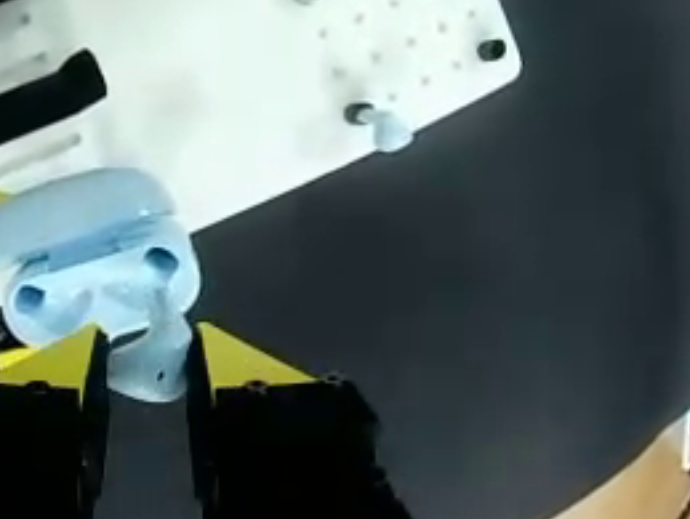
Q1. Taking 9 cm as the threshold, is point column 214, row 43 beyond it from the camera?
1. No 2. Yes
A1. 2. Yes

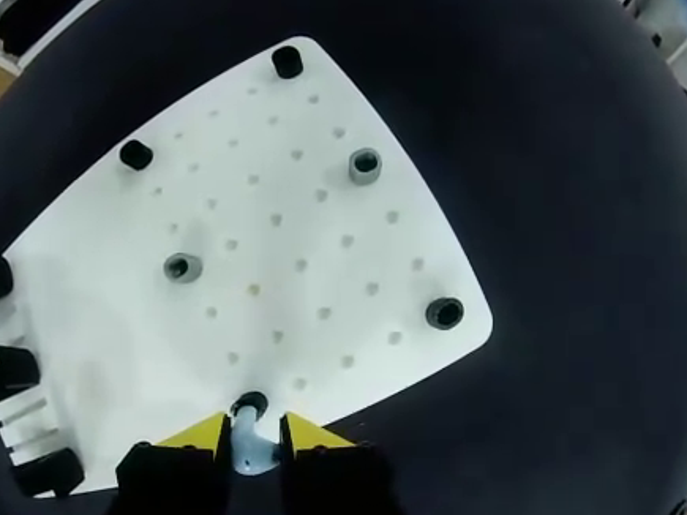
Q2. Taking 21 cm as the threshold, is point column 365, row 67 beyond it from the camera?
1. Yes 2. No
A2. 2. No

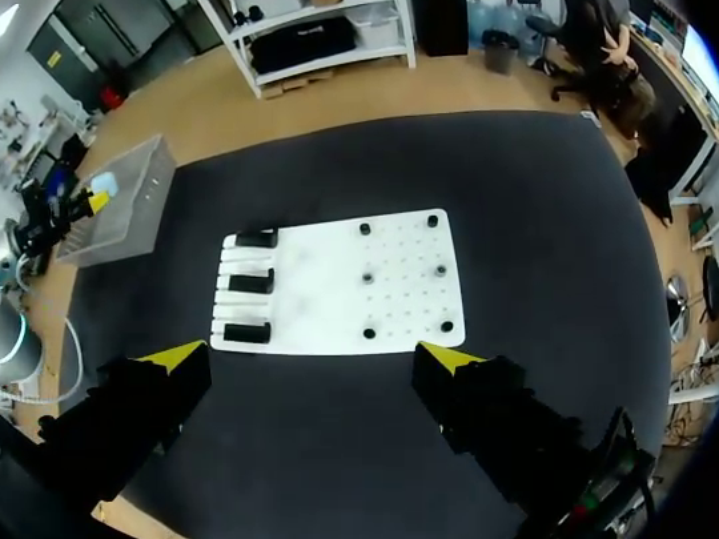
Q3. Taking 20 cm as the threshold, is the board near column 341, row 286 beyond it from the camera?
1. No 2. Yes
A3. 2. Yes

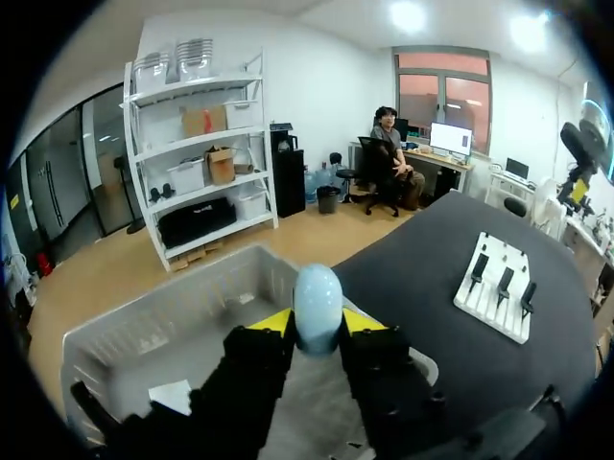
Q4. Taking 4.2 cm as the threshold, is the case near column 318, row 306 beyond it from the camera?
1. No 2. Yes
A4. 2. Yes

